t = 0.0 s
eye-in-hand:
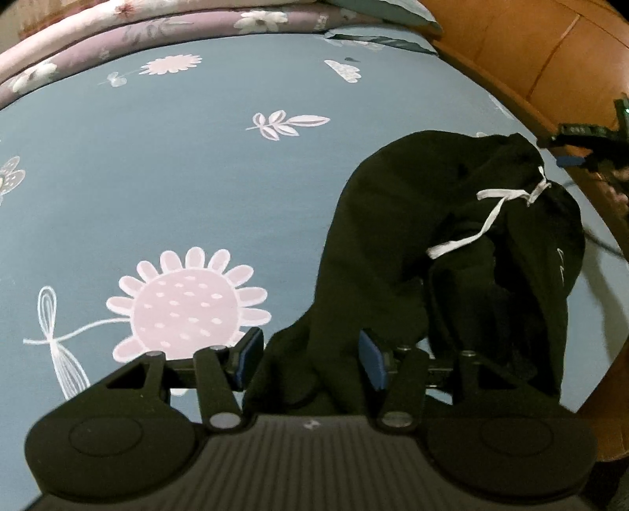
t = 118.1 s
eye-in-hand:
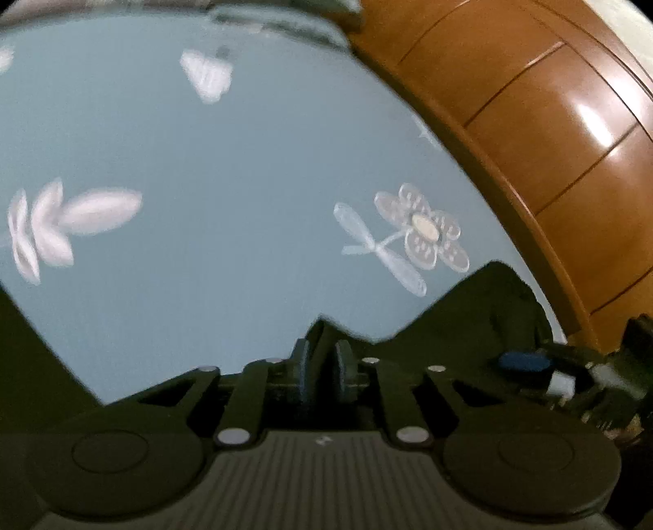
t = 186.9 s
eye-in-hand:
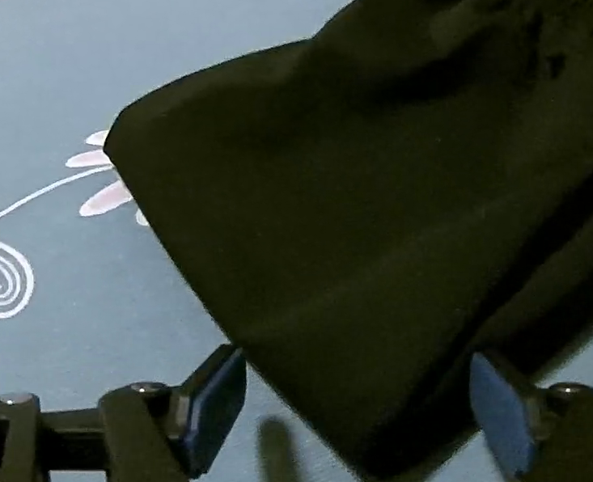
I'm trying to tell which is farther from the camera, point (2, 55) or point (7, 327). Point (2, 55).
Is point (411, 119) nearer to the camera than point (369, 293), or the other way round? Point (369, 293) is closer.
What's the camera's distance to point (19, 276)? That's 25.4 cm.
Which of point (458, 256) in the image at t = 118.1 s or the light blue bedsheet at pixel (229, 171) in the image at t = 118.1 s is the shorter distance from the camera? Going with the light blue bedsheet at pixel (229, 171) in the image at t = 118.1 s.
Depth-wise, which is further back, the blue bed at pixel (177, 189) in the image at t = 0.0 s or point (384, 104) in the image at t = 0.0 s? It would be point (384, 104) in the image at t = 0.0 s.
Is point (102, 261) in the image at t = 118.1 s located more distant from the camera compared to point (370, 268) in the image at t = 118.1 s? No
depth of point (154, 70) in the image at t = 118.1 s Its depth is about 29.1 cm.
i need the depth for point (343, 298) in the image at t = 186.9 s 18.1 cm or so.
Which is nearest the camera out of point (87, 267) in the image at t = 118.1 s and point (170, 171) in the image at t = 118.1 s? point (87, 267) in the image at t = 118.1 s
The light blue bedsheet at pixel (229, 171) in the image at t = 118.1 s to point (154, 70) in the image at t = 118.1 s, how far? Close to 22.7 cm.
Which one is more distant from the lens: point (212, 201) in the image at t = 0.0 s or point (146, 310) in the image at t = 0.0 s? Point (212, 201) in the image at t = 0.0 s.
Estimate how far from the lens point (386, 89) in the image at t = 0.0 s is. Maybe 52.6 cm.
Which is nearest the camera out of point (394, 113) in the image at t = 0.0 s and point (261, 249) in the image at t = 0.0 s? Point (261, 249) in the image at t = 0.0 s is in front.
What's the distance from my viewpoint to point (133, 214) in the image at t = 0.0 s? Somewhere near 27.8 cm.
